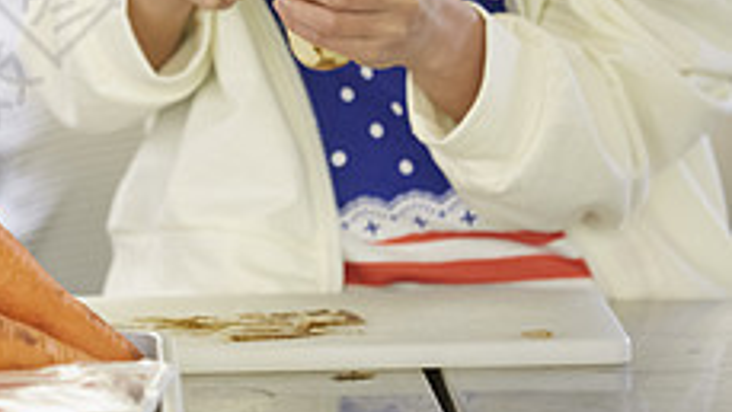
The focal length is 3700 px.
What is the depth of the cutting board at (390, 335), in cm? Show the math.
Edges: (119, 329), (618, 319)
Real size ~ 28.9 cm
Size in the image = sqrt((618 - 119)**2 + (329 - 319)**2) = 499 px
Depth = focal length * real size / size in the image = 3700 * 28.9 / 499 = 214.3 cm
